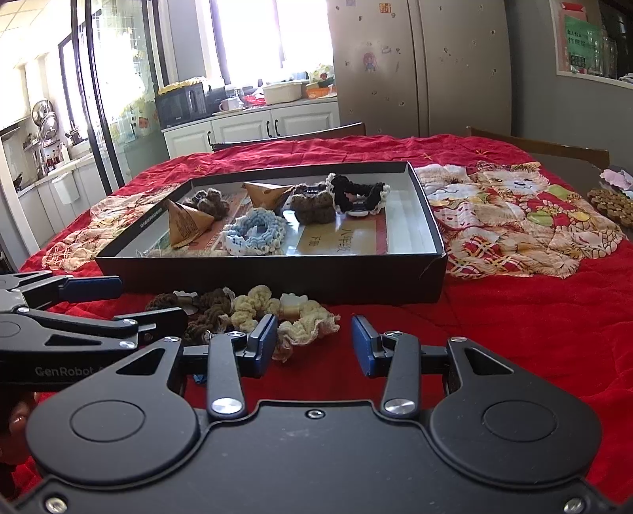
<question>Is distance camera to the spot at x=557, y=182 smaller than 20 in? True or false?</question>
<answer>true</answer>
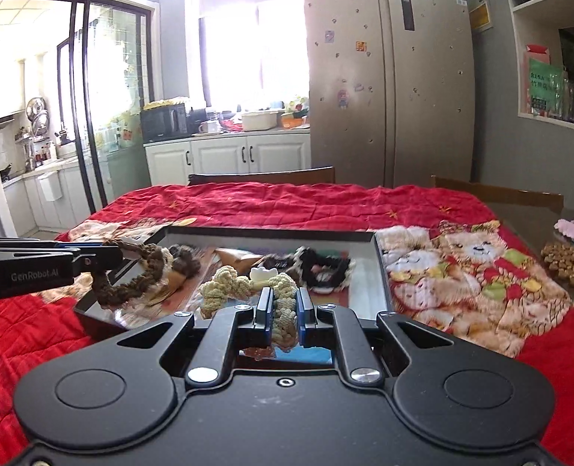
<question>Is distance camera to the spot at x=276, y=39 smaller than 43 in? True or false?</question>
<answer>false</answer>
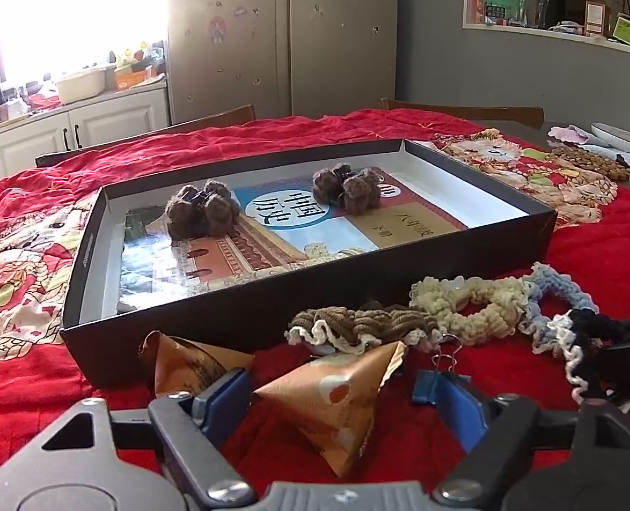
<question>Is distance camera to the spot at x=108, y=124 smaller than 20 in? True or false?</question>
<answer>false</answer>
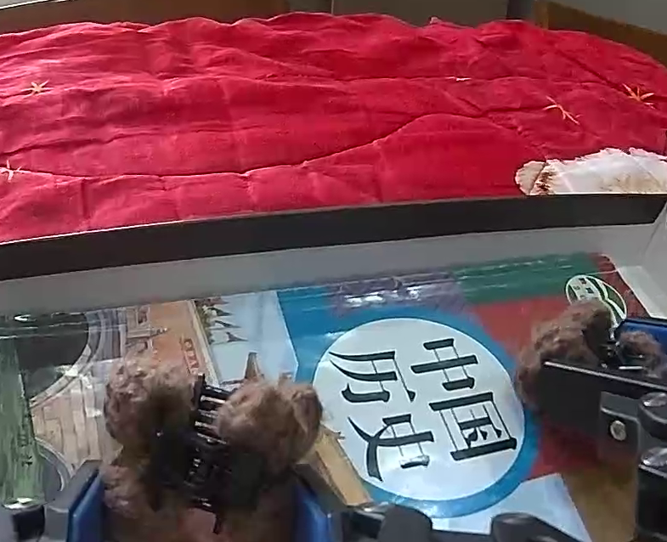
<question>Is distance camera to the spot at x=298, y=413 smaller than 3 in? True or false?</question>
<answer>false</answer>
